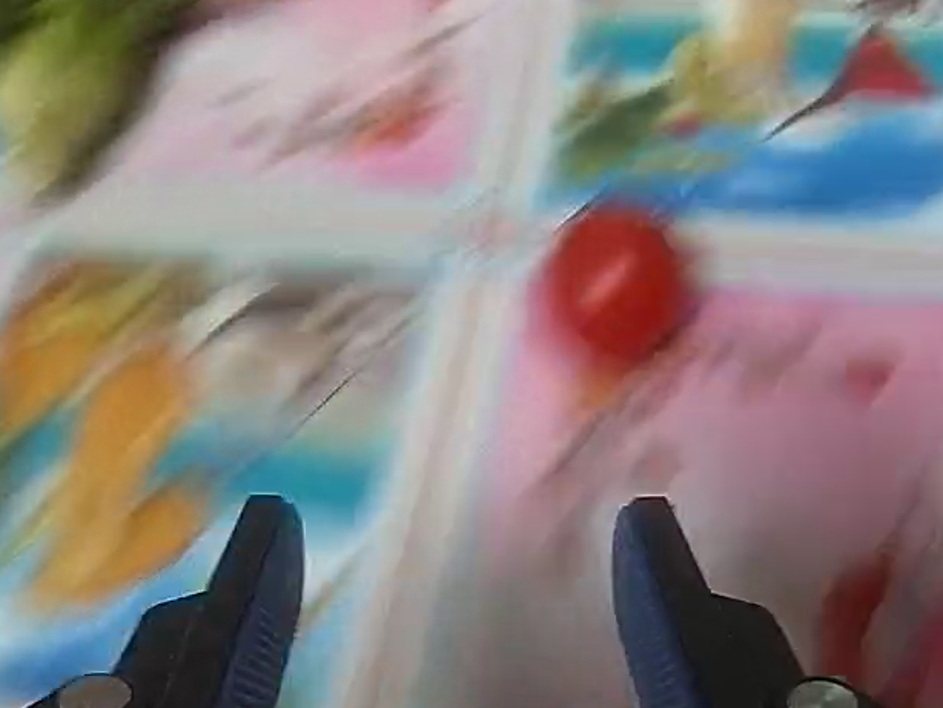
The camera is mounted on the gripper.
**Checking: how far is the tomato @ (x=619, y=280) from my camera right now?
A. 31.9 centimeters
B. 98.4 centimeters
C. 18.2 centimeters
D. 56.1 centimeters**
C

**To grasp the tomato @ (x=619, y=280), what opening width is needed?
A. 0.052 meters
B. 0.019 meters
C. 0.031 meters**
C

